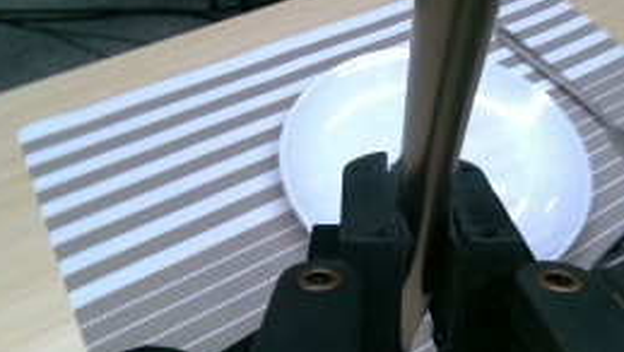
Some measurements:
Determine the distance from the striped placemat located at (x=169, y=198) to the surface at (x=251, y=213). Use a full sentence. As the crow flies, the striped placemat located at (x=169, y=198) to the surface at (x=251, y=213) is 2.1 in.
Determine the distance from the white plate located at (x=531, y=143) to the surface at (x=531, y=329). Use a full sentence. As the crow flies, the white plate located at (x=531, y=143) to the surface at (x=531, y=329) is 12.2 in.
Determine the distance from the fork located at (x=591, y=107) to the surface at (x=179, y=27). Use a full sentence. As the crow flies, the fork located at (x=591, y=107) to the surface at (x=179, y=27) is 49.7 in.
Determine the distance from the surface at (x=114, y=225) to the surface at (x=287, y=32). Use a full sentence. As the crow flies, the surface at (x=114, y=225) to the surface at (x=287, y=32) is 8.2 in.
Determine the distance from the surface at (x=6, y=189) to the surface at (x=401, y=10). Use a full sentence. As the crow flies, the surface at (x=6, y=189) to the surface at (x=401, y=10) is 12.8 in.
